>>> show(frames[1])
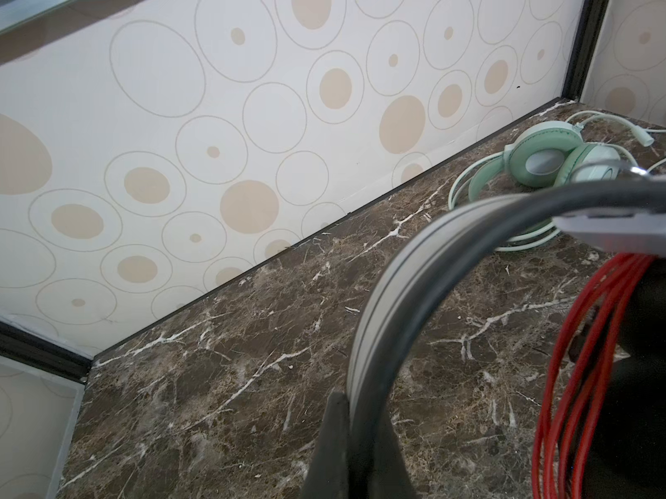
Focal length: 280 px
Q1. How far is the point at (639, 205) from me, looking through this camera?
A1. about 6.3 cm

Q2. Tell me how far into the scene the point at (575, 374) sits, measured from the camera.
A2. about 12.1 cm

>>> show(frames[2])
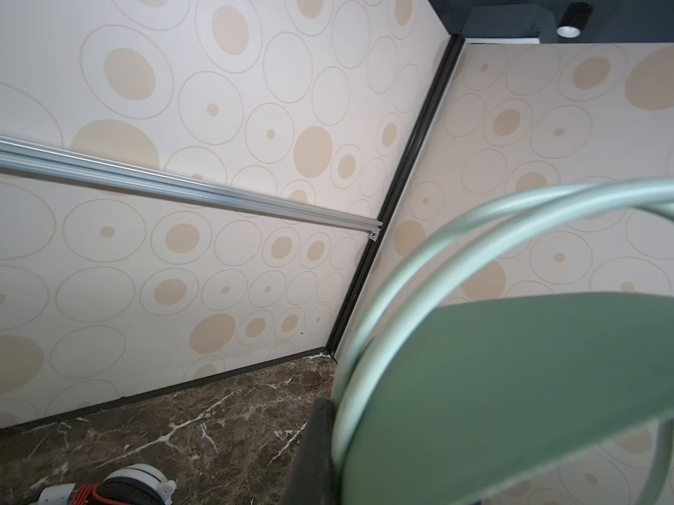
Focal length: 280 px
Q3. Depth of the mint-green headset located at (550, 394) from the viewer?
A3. about 5.5 cm

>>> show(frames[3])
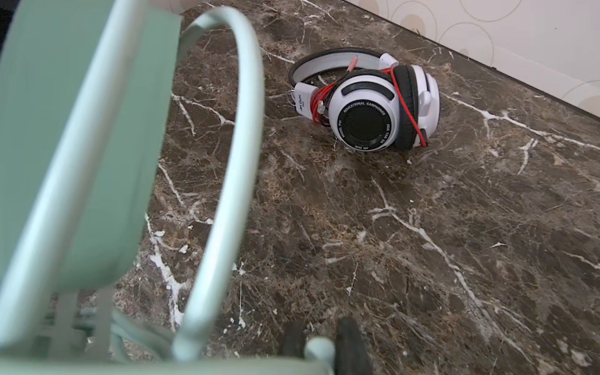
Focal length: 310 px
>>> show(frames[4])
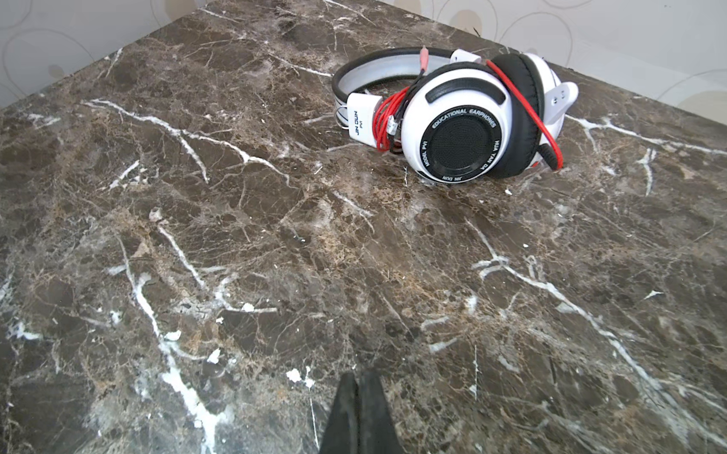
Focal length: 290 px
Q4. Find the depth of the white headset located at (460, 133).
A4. about 23.6 cm

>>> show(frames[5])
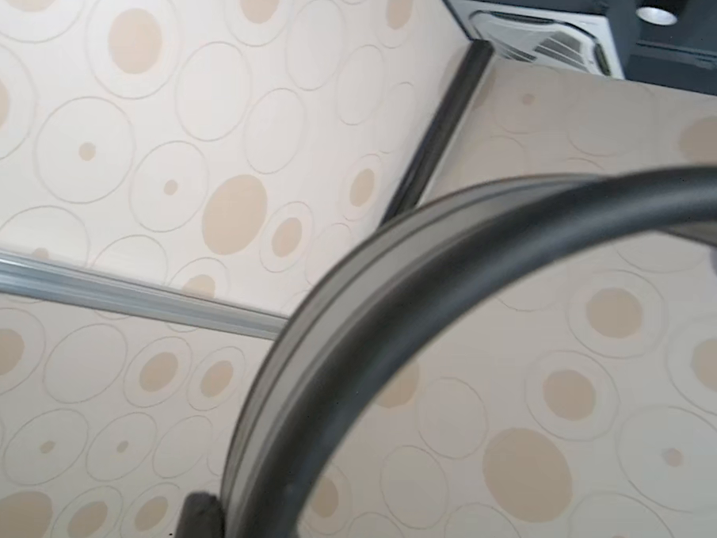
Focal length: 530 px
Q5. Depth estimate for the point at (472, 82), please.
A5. about 90.4 cm

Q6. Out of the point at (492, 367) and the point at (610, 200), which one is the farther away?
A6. the point at (492, 367)

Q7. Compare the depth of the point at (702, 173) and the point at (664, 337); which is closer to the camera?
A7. the point at (702, 173)

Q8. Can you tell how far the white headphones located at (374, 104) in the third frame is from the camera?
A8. about 35.1 cm

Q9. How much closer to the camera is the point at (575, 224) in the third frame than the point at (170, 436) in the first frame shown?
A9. 7.1 cm

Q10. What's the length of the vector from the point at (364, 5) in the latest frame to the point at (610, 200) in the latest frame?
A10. about 68.9 cm

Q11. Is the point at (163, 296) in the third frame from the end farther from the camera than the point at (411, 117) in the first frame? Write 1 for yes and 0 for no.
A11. 0

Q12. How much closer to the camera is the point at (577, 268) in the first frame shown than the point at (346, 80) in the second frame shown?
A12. 25.1 cm

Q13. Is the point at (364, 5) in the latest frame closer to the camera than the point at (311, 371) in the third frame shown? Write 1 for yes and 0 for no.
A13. 0

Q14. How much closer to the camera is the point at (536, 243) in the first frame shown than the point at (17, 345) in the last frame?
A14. 12.7 cm

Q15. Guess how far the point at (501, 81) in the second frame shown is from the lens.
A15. about 68.5 cm

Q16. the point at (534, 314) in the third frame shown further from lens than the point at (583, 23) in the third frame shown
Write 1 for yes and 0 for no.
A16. 0

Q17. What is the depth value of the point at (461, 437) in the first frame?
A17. about 29.0 cm

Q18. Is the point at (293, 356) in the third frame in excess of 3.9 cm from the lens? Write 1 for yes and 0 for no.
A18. 1

